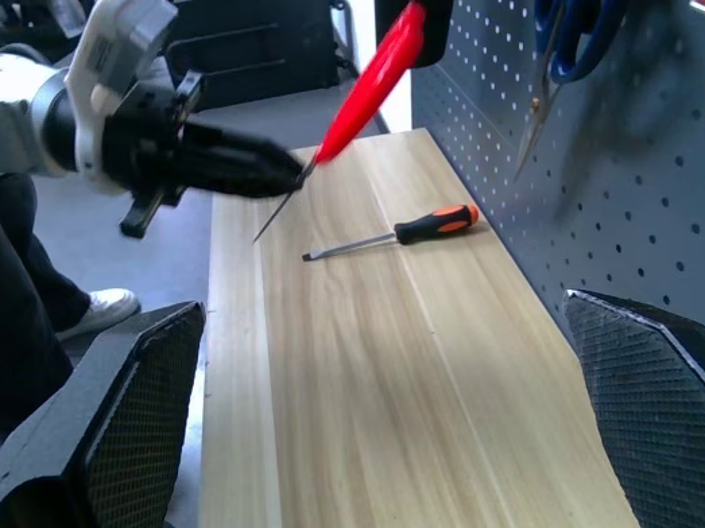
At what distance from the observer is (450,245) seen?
510mm

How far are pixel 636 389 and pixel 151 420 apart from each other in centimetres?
7.2

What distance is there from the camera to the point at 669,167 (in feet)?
0.889

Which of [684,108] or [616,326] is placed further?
[684,108]

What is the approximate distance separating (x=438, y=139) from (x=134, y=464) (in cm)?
65.5

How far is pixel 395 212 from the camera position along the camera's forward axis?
1.819ft

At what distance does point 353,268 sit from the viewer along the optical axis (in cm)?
49.1

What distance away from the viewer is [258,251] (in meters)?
0.531

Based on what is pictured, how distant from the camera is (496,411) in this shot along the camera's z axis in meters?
0.357

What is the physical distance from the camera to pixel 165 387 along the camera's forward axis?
80 mm

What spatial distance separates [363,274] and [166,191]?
0.212m

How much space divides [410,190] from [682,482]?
524 mm

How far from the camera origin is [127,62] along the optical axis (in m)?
0.263

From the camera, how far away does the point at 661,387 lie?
75mm

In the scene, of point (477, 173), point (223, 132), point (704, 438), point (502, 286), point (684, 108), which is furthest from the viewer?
point (477, 173)

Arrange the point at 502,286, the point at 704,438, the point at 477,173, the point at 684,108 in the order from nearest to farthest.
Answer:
the point at 704,438, the point at 684,108, the point at 502,286, the point at 477,173

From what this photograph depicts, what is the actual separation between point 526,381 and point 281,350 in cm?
18.6

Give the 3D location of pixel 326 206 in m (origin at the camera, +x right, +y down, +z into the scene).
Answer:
(-0.028, -0.062, 0.577)

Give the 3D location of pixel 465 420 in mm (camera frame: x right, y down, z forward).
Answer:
(76, 105, 355)

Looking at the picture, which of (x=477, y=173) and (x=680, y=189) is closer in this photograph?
(x=680, y=189)

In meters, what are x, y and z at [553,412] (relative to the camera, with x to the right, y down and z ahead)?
(0.133, 0.099, 0.351)

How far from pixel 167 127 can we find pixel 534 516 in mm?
305
